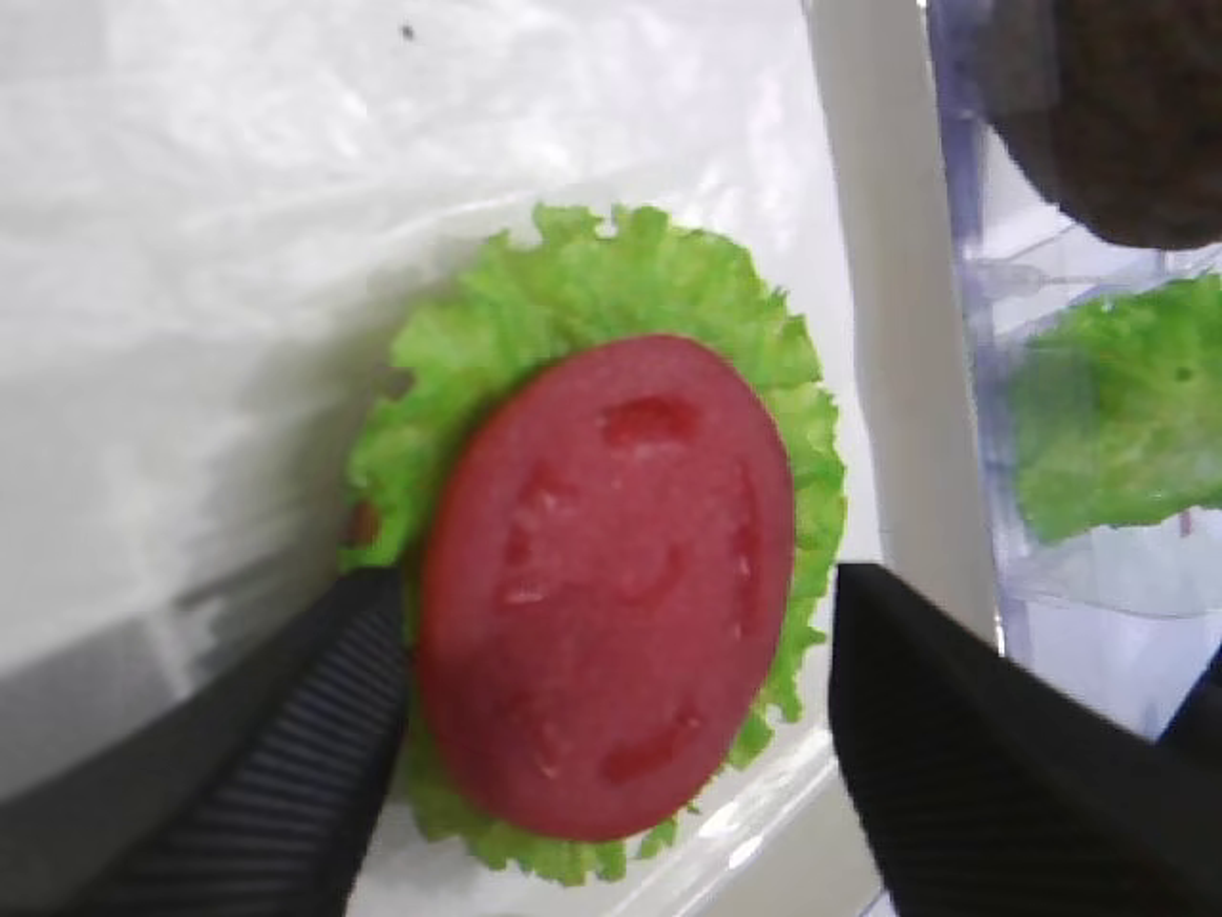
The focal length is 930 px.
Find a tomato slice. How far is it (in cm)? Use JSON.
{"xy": [608, 558], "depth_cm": 15.1}
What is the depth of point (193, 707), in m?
0.083
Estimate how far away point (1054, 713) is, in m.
0.081
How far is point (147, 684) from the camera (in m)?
0.134
